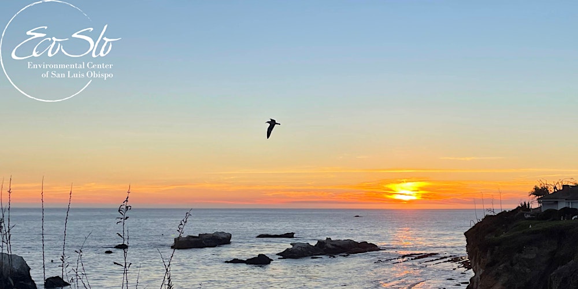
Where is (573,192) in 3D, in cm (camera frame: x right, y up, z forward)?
(2654, -451, 5038)

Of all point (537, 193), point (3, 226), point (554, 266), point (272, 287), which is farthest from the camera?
point (537, 193)

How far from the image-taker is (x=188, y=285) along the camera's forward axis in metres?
60.2

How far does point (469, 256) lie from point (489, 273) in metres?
15.7

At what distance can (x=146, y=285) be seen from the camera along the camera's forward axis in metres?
60.5

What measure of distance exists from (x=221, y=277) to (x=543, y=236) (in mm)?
41850

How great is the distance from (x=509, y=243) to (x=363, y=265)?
148 ft

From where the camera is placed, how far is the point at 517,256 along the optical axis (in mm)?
33250

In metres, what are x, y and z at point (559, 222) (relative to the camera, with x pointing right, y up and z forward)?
(17.98, -5.21, 35.88)

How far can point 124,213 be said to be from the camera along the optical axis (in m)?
5.68

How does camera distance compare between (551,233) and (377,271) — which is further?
(377,271)

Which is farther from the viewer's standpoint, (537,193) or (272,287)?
(537,193)

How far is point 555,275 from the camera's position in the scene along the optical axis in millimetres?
28484

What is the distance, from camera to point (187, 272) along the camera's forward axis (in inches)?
2783

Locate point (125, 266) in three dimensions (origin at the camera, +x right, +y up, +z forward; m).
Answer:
(-1.87, -1.39, 6.16)

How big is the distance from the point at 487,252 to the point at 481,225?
11624 millimetres

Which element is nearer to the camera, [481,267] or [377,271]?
[481,267]

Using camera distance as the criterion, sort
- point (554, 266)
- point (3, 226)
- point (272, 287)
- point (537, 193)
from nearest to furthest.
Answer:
point (3, 226) → point (554, 266) → point (272, 287) → point (537, 193)

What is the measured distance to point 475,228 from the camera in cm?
4891

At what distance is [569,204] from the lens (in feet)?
160

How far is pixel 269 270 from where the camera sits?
73.2 meters

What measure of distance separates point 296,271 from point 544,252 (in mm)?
42758

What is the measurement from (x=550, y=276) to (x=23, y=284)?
43.3 meters
